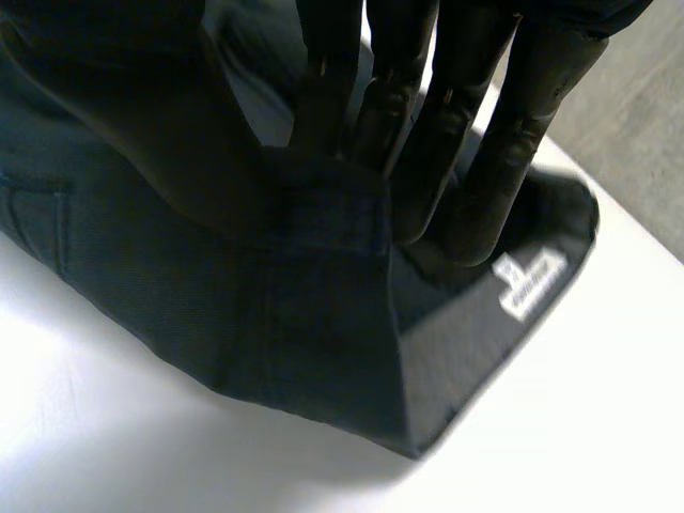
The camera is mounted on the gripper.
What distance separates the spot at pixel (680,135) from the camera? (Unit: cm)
56 cm
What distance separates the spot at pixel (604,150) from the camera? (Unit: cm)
63 cm
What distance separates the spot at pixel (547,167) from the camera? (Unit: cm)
60 cm
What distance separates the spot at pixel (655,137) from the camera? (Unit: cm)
58 cm
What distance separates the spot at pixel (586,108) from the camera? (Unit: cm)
64 cm
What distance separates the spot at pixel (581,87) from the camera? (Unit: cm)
64 cm
